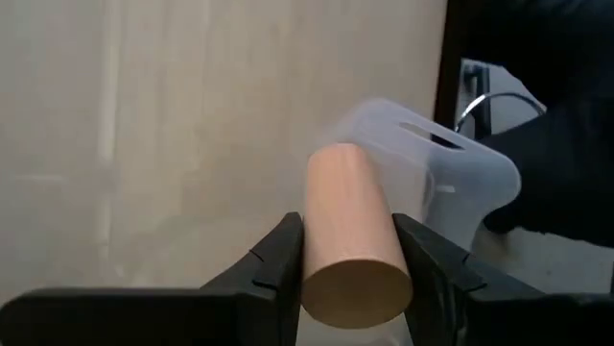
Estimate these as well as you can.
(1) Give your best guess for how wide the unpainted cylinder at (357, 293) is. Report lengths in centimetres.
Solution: Approximately 2.5 centimetres.
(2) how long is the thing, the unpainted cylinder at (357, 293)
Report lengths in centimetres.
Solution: I'd guess 6.0 centimetres.
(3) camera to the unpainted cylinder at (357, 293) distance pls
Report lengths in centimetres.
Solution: 7.9 centimetres or so.
